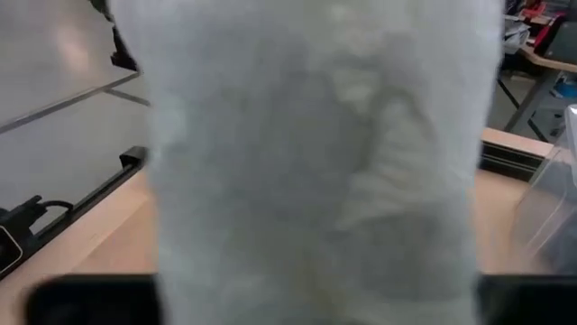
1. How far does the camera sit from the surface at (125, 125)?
Close to 2.090 m.
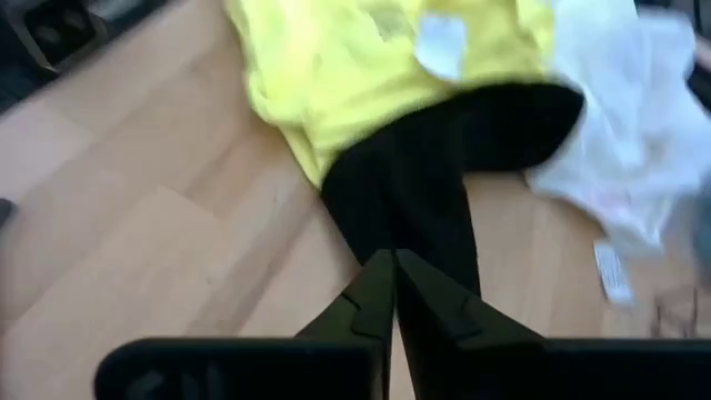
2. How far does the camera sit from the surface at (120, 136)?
Close to 0.226 m.
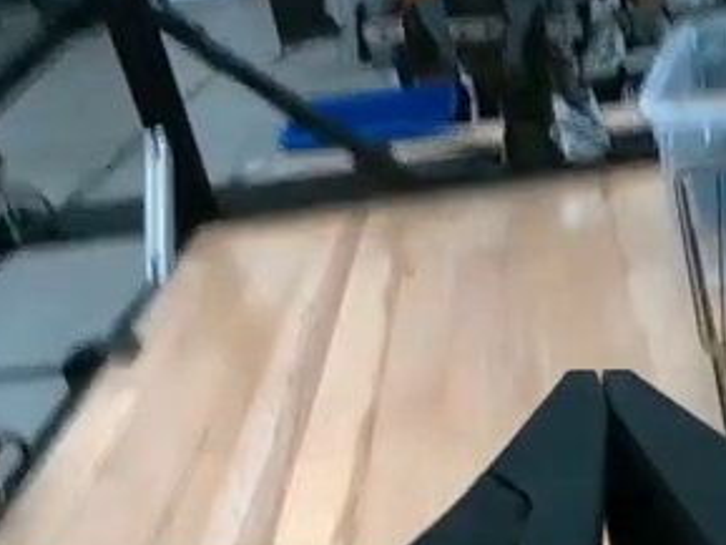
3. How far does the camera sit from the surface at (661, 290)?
Close to 0.605 m.
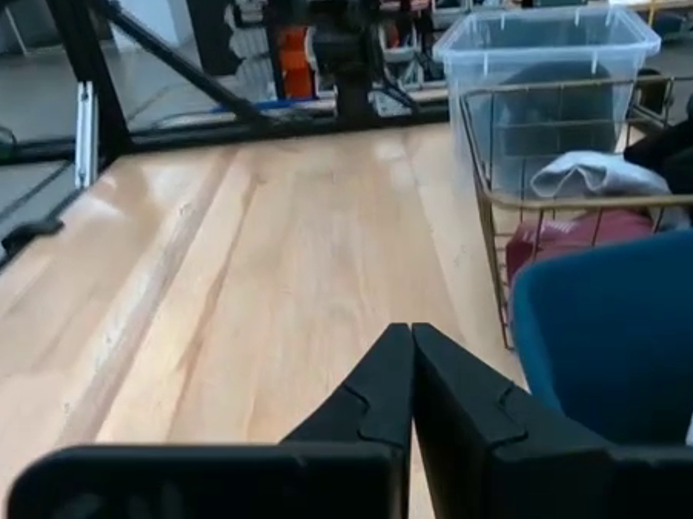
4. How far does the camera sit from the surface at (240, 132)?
Close to 0.755 m.
